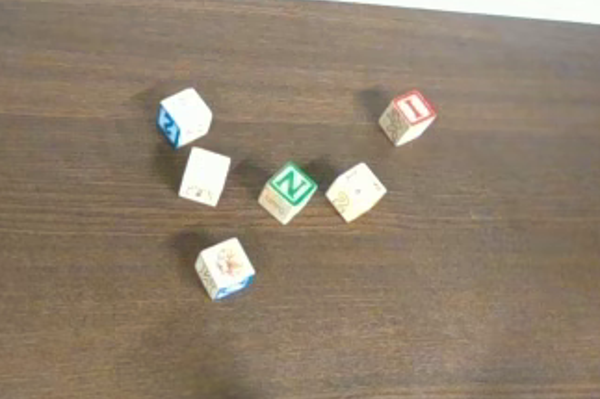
object width the pale-lettered block at pixel <355, 192>:
3.8 centimetres
the pale-lettered block at pixel <355, 192> depth (from camera):
47.5 centimetres
